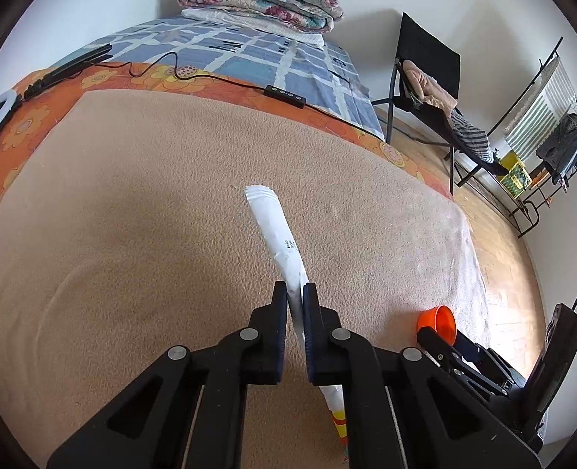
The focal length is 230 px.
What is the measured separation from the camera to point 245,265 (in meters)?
0.159

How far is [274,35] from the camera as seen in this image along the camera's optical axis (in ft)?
2.304

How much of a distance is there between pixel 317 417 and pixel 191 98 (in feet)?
1.080

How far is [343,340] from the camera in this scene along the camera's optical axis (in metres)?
0.070

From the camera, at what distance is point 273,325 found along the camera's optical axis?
7.9 cm

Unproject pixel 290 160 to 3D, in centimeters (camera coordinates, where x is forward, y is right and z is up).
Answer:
(22.5, 0.2, 7.4)

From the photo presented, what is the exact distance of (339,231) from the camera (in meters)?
0.206

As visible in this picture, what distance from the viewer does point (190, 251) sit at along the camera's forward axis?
14.8 cm

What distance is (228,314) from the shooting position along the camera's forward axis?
13.8 centimetres

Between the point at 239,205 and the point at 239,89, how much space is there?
0.231 m

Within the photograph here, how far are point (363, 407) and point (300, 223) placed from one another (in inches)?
6.33

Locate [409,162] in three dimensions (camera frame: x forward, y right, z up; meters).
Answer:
(0.393, 0.236, 0.141)

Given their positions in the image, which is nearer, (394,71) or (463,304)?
(463,304)

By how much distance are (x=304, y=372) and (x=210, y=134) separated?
22.2 cm

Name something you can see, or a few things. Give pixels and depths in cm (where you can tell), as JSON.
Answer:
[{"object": "long white wet-wipe packet", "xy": [274, 226], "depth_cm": 11.8}, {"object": "tan blanket", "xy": [142, 218], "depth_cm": 14.5}, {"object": "drying rack", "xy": [525, 90]}, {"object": "inline remote", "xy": [285, 94], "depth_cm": 31.0}]

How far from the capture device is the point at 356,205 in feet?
0.760

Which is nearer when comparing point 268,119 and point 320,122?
point 268,119

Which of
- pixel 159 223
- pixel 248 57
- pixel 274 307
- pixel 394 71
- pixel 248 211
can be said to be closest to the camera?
pixel 274 307
